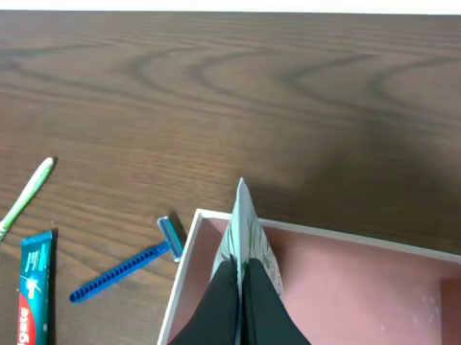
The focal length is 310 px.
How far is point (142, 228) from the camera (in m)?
0.308
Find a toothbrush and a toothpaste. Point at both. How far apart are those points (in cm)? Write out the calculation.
Toothbrush: at (33, 187), depth ≈ 33.4 cm
Toothpaste: at (35, 244), depth ≈ 30.7 cm
Offset across the image ≈ 5.9 cm
Depth offset = 33.4 - 30.7 = 2.7 cm
Straight-line distance = √(offset across the image² + depth offset²) = √(5.9² + 2.7²) = 6.5 cm
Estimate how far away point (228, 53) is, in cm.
38.0
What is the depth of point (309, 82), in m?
0.347
